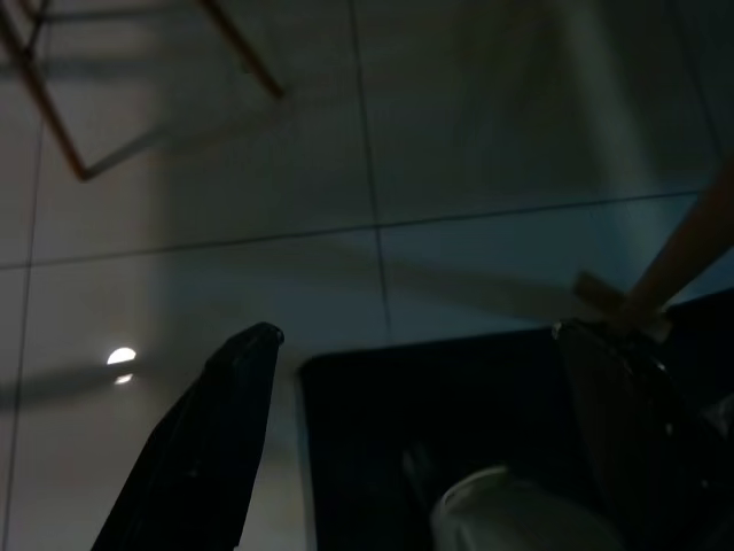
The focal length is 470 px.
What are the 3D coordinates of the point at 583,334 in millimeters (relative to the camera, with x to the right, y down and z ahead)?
(43, 12, 96)

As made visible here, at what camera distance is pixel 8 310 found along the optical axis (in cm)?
76.2

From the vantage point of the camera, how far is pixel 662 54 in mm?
880

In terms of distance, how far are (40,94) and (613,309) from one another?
3.158ft

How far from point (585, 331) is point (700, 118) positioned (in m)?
0.99

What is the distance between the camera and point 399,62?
86.2 centimetres

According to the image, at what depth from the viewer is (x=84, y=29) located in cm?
88.6

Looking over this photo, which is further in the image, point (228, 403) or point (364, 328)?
point (364, 328)

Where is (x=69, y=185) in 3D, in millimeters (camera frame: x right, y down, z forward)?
(-541, -161, 819)

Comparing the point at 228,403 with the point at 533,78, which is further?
the point at 533,78

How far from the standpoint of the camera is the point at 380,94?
2.782 feet

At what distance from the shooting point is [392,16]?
88.2 cm

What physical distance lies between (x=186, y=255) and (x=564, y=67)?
30.44 inches

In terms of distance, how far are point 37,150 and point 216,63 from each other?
0.36 metres

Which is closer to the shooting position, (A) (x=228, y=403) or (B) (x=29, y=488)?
(A) (x=228, y=403)

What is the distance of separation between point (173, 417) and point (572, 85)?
0.96m

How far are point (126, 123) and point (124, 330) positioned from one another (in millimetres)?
387

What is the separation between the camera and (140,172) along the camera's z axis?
830mm

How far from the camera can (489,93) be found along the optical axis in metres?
0.85

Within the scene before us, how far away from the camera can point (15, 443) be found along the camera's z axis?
0.70 metres

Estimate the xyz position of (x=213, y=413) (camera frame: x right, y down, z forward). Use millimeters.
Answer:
(-26, 23, 76)
